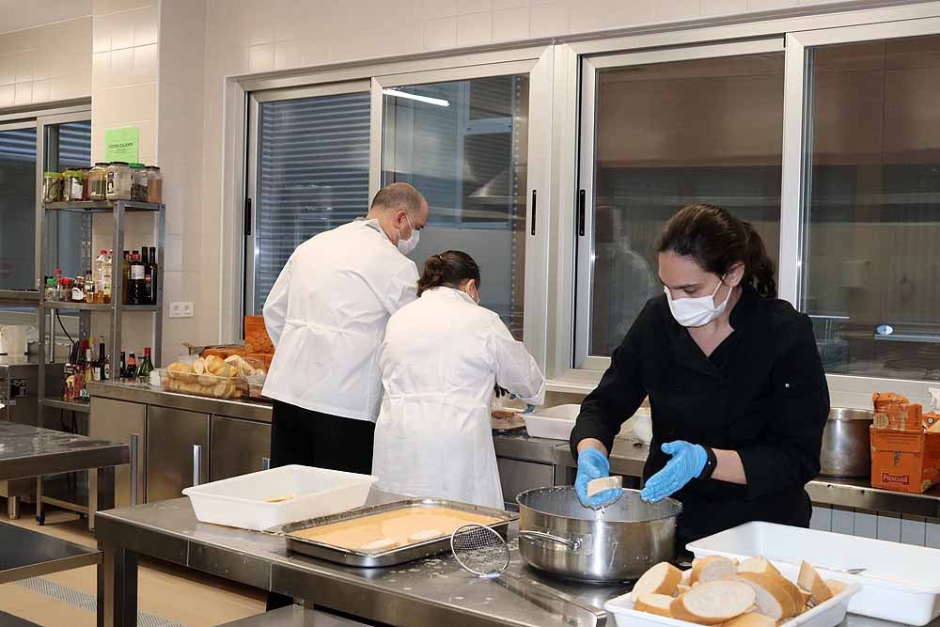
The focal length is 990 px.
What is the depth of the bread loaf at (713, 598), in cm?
140.4
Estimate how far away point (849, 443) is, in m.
3.064
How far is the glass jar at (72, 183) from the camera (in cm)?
529.3
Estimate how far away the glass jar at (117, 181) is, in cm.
505.5
